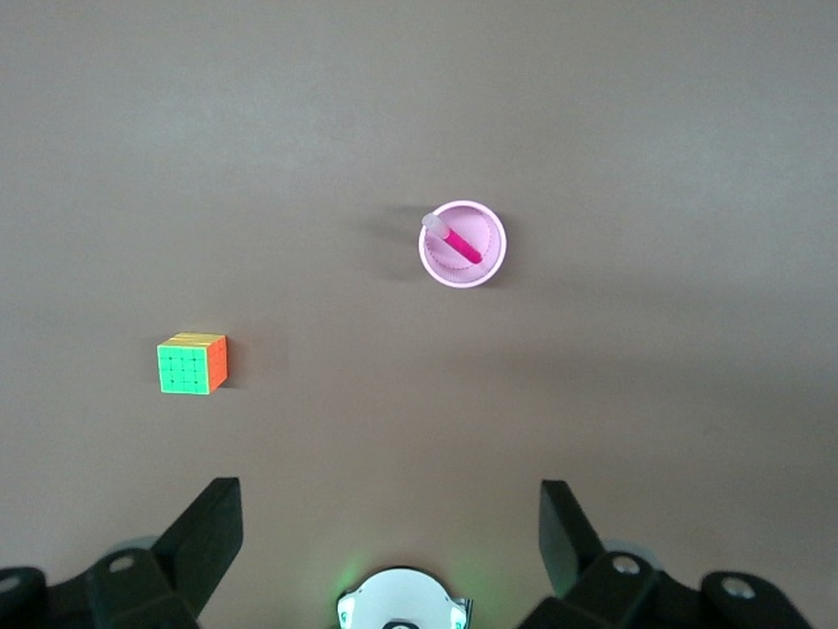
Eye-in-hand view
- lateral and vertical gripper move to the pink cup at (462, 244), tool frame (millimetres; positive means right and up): 54, 111
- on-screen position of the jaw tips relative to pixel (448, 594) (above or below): above
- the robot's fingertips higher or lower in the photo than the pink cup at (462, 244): lower
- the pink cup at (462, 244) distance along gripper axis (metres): 0.413
